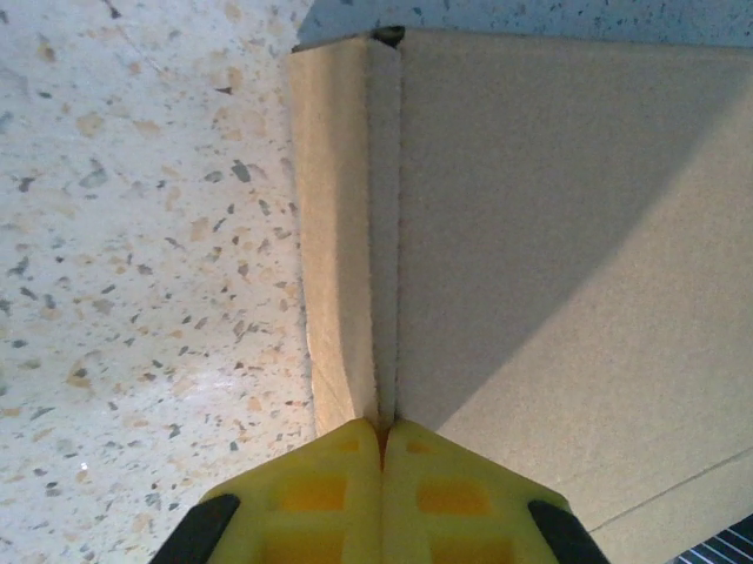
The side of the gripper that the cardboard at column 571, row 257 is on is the right.
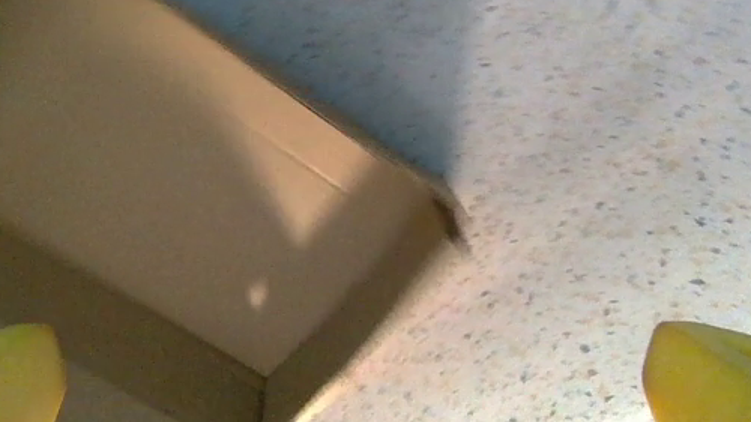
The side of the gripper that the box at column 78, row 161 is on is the left.
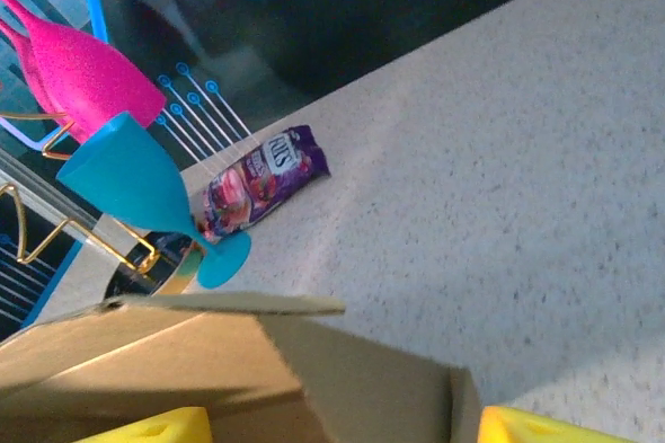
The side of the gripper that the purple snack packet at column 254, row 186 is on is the left.
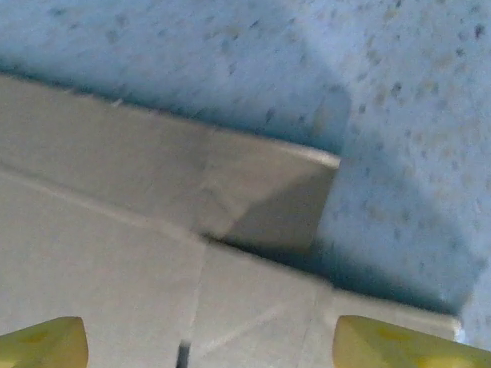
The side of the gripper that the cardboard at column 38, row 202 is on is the left.
